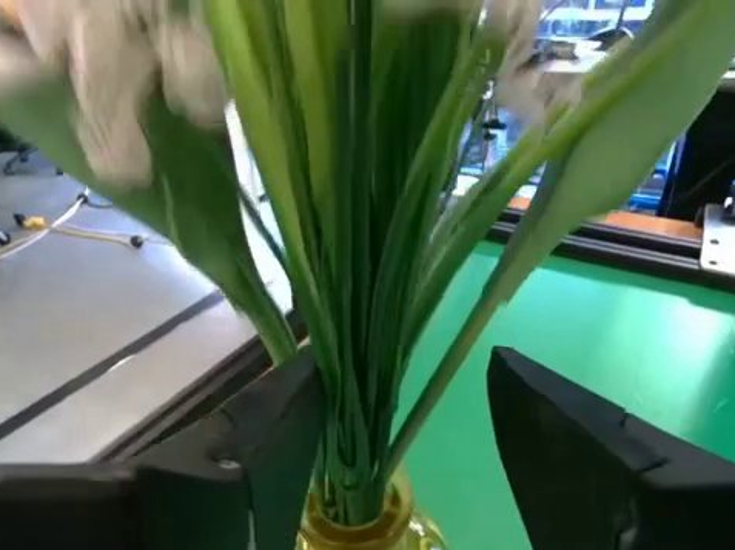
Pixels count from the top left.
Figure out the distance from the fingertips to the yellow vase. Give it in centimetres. 4.6
